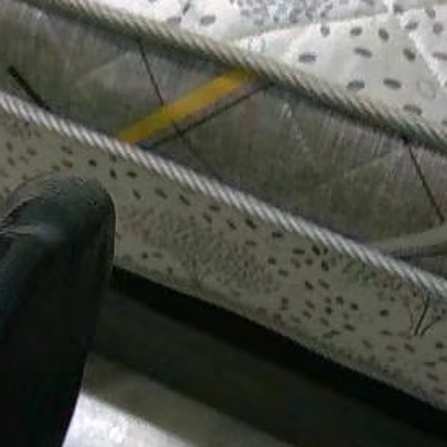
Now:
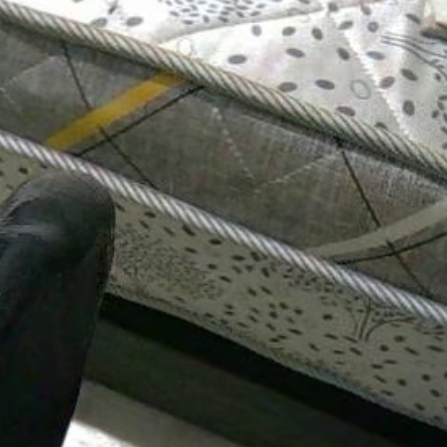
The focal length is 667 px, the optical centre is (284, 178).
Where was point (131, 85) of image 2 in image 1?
[204, 81]
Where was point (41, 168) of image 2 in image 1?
[110, 161]
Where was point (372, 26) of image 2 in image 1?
[437, 29]
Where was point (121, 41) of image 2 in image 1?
[195, 39]
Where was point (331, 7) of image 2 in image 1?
[397, 9]
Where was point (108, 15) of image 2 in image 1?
[182, 14]
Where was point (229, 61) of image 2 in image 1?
[299, 59]
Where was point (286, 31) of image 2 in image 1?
[353, 32]
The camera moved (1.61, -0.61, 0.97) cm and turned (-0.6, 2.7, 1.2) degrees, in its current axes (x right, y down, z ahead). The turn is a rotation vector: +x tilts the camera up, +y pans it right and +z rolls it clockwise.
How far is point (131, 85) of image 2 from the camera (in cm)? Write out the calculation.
In image 1: (204, 81)
Lens distortion: small
Without the rotation = (204, 81) rotated by (0.6, -2.7, -1.2) degrees = (170, 75)
Parallax in x = 170 - 131 = 39 px
Pixels from centre = 170 - 284 = -114 px
Depth = (focal length * move right - pixels from centre * move ahead) / parallax = (667 * 1.61 - (-114) * 0.97) / 39 = (1073.87 - (-110.58)) / 39 = 1184.45 / 39 = 30.4 cm
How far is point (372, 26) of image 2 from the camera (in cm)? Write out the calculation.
In image 1: (437, 29)
Lens distortion: small
Without the rotation = (437, 29) rotated by (0.6, -2.7, -1.2) degrees = (401, 20)
Parallax in x = 401 - 372 = 29 px
Pixels from centre = 401 - 284 = 117 px
Depth = (focal length * move right - pixels from centre * move ahead) / parallax = (667 * 1.61 - 117 * 0.97) / 29 = (1073.87 - 113.49) / 29 = 960.38 / 29 = 33.1 cm
